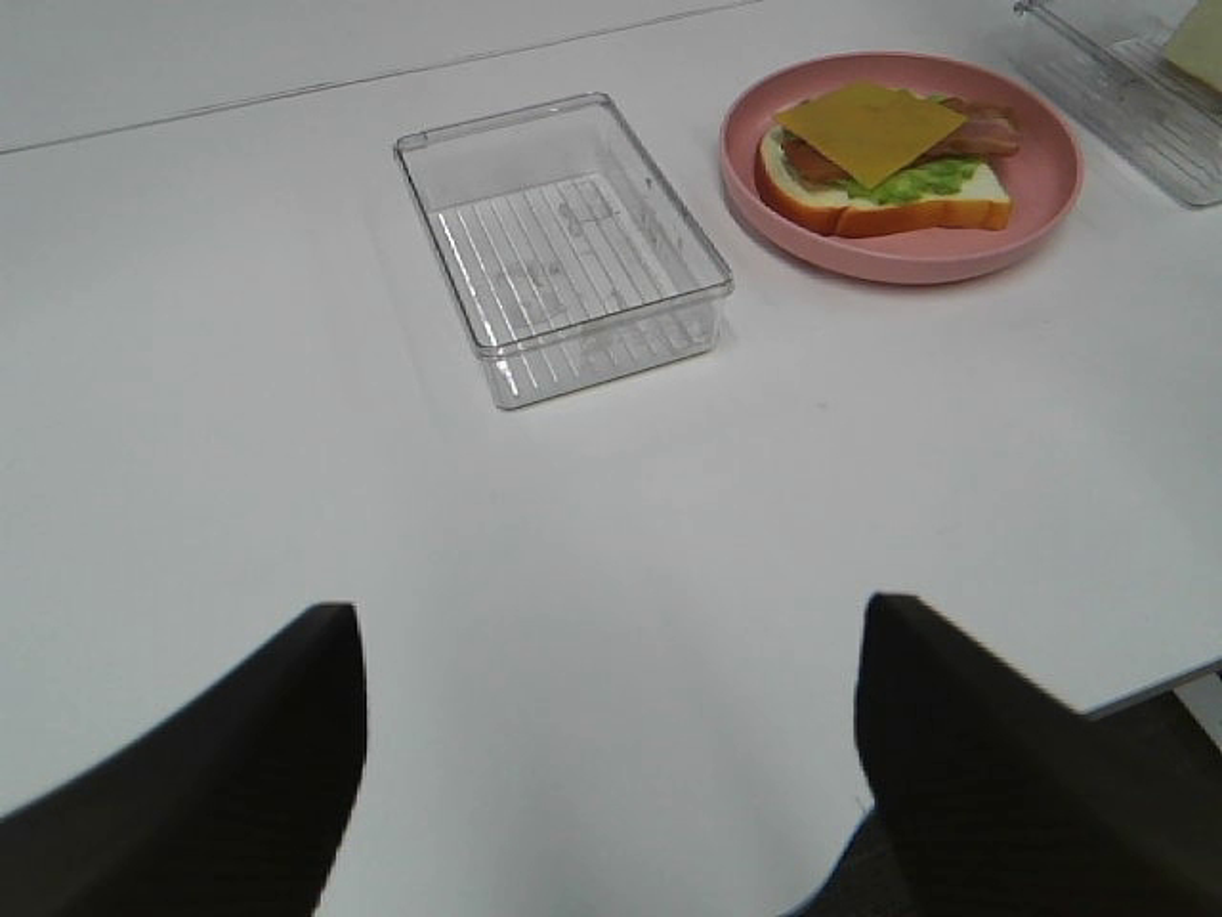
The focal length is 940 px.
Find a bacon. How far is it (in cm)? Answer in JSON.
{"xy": [986, 134], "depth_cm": 56.1}
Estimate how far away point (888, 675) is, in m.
0.11
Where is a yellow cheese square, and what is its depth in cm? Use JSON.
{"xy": [871, 128], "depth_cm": 55.7}
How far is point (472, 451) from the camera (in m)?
0.46
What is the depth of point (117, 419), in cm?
47.7
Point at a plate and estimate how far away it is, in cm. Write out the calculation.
Position in the image: (1041, 176)
Endpoints: (721, 148), (1080, 187)
Size in the image = sqrt((1080 - 721)^2 + (187 - 148)^2) = 361 px
Real size ≈ 20.5 cm
Distance from the camera = focal length * real size / size in the image = 940 * 20.5 / 361 = 53.4 cm
